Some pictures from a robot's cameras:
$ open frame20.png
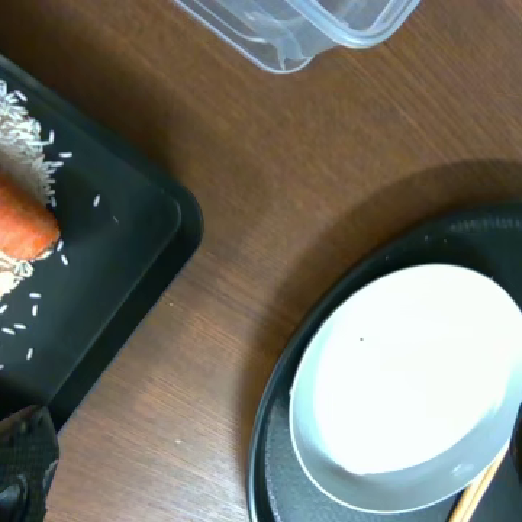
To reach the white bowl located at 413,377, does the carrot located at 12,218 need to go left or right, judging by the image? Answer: Right.
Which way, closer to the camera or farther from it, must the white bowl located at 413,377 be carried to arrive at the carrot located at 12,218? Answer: Closer.
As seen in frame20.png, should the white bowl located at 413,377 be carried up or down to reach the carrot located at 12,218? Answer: Up.
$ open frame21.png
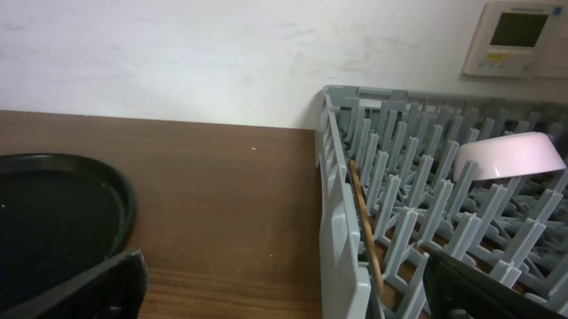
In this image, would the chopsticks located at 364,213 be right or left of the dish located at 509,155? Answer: Left.
